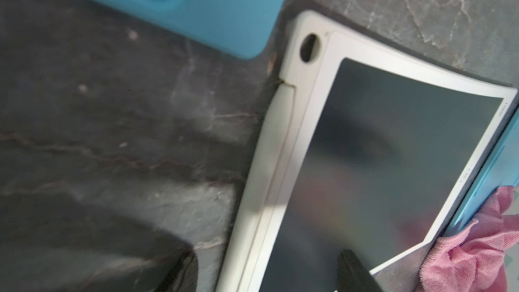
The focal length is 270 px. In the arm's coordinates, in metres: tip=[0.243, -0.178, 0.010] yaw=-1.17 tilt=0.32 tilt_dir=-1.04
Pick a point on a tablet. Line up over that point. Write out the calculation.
Tablet: pixel (386, 102)
Spot straight below the gripper: (262, 264)
Gap right in the picture ≈ 0.055 m
Gap up in the picture ≈ 0.048 m
Picture right, in the arm's axes = (cos(yaw), sin(yaw)) = (cos(-1.17), sin(-1.17)) = (0.390, -0.921)
Picture up, in the arm's axes = (-sin(yaw), cos(yaw)) = (0.921, 0.390)
Move = gap right * picture right + gap up * picture up = 0.055 * (0.390, -0.921) + 0.048 * (0.921, 0.390) = (0.066, -0.032) m
Target = tip + move = (0.243, -0.178) + (0.066, -0.032) = (0.309, -0.210) m
Distance to move = sqrt(0.066^2 + (-0.032)^2) = 0.073 m
Lined up already (within 0.02 m)? 0.073 >= 0.02, so no
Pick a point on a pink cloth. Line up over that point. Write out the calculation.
Pink cloth: pixel (463, 280)
Spot straight below the gripper: (262, 264)
Gap right in the picture ≈ 0.240 m
Gap up in the picture ≈ -0.179 m
Picture right, in the arm's axes = (cos(yaw), sin(yaw)) = (cos(-1.17), sin(-1.17)) = (0.390, -0.921)
Picture up, in the arm's axes = (-sin(yaw), cos(yaw)) = (0.921, 0.390)
Move = gap right * picture right + gap up * picture up = 0.240 * (0.390, -0.921) + (-0.179) * (0.921, 0.390) = (-0.071, -0.291) m
Target = tip + move = (0.243, -0.178) + (-0.071, -0.291) = (0.172, -0.469) m
Distance to move = sqrt((-0.071)^2 + (-0.291)^2) = 0.300 m
Lined up already (within 0.02 m)? 0.300 >= 0.02, so no
